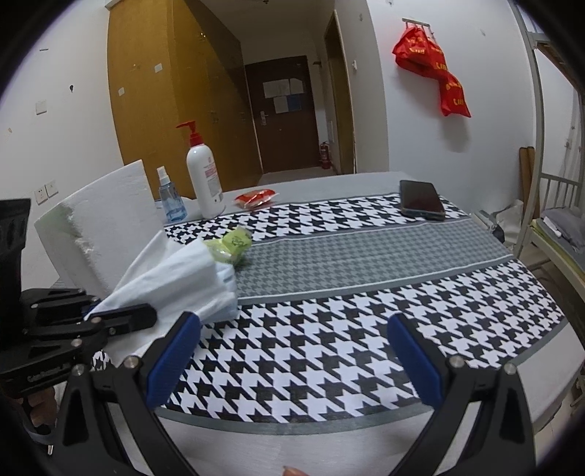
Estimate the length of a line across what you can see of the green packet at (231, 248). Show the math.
True size ≈ 3.6 cm
Opposite edges: (225, 234), (238, 262)
Size in pixels = √((238 - 225)² + (262 - 234)²) = 31 px
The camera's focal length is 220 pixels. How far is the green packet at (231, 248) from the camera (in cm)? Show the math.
Depth = focal length × true size / size in pixels = 220 × 3.6 / 31 = 25.5 cm
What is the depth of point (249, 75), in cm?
287.7
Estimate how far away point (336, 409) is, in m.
0.119
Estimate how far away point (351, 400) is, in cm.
12.2
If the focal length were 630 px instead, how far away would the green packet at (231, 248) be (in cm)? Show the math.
Depth = focal length × true size / size in pixels = 630 × 3.6 / 31 = 73.2 cm
